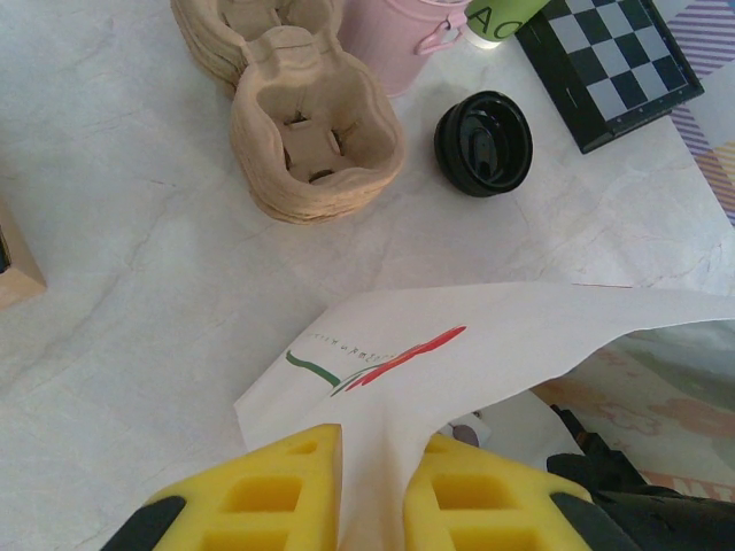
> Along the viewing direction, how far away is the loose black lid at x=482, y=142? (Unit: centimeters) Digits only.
41.2
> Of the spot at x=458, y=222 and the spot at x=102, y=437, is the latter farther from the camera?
no
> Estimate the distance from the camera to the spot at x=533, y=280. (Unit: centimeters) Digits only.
43.1
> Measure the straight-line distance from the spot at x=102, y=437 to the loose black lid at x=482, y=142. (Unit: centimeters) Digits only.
37.9
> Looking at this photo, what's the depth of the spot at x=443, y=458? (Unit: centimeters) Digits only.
7.3
